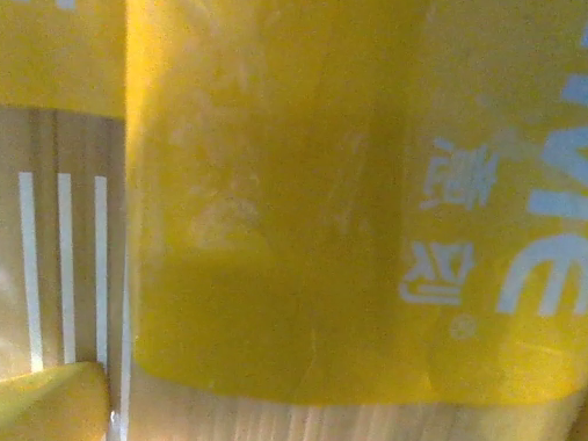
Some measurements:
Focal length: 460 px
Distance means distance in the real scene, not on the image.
(1) Next, the distance between the spot at pixel [567, 12] and the spot at pixel [281, 231].
Solution: 1.8 in
(2) How far is the spot at pixel [63, 266] located from the spot at pixel [404, 413]?
Solution: 2.5 in
(3) How far into the scene is the spot at pixel [63, 266], counting from the camera?
Solution: 3.2 in
